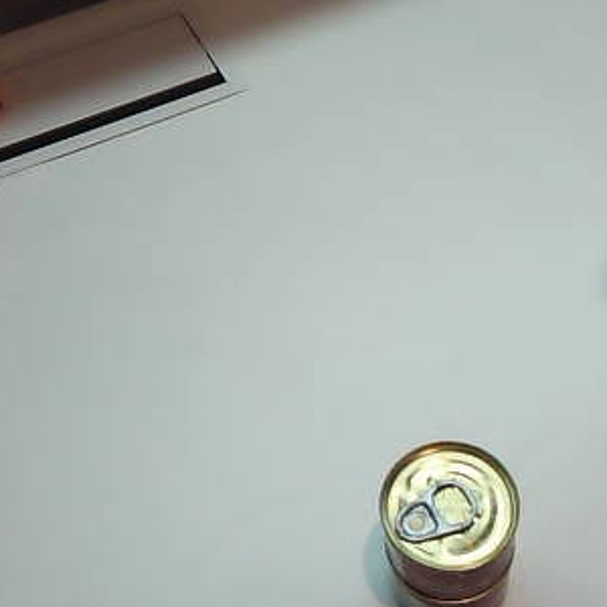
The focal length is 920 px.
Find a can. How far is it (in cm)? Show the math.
Position in the image: (448, 506)
Edges: (385, 536), (514, 536)
Size in the image = 514 - 385 = 129 px
True size ≈ 4.9 cm
Distance from the camera = focal length × true size / size in the image = 920 × 4.9 / 129 = 34.9 cm
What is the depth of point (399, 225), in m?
0.548
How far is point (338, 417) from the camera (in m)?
0.470
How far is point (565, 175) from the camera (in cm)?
56.5
